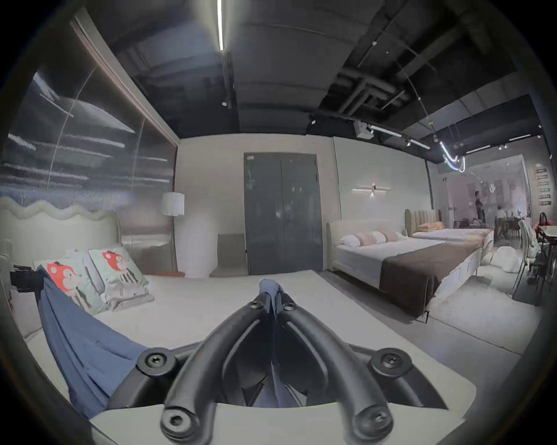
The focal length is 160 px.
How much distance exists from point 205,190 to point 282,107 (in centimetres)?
196.1

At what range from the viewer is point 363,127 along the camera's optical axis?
3.115 meters

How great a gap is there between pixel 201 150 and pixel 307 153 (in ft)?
6.960

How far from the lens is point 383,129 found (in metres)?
2.455

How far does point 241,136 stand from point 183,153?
48.17 inches

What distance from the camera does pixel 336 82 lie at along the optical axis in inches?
87.77

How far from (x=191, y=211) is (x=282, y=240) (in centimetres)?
176.0

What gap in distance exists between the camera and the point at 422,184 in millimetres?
3600

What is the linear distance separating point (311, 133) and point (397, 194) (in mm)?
2597

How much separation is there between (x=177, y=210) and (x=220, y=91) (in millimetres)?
2636

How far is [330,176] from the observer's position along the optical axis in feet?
10.387

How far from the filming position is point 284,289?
1043 mm

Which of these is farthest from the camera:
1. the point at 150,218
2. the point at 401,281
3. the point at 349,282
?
the point at 349,282

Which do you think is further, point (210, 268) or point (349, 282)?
point (210, 268)

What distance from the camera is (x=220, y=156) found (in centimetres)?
285.9

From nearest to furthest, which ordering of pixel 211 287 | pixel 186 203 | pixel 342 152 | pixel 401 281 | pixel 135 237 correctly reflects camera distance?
pixel 211 287
pixel 401 281
pixel 135 237
pixel 186 203
pixel 342 152

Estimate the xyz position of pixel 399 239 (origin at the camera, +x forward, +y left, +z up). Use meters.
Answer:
(2.684, -2.378, -0.319)

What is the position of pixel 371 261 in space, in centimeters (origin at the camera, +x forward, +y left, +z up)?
(181.0, -114.9, -47.5)

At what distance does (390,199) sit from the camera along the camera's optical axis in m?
3.364

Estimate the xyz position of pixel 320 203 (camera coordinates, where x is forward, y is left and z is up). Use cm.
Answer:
(312.7, -80.7, 39.5)

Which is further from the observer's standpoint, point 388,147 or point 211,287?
point 388,147

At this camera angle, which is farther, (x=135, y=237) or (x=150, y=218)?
(x=150, y=218)

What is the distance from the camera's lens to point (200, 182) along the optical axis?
9.165 feet
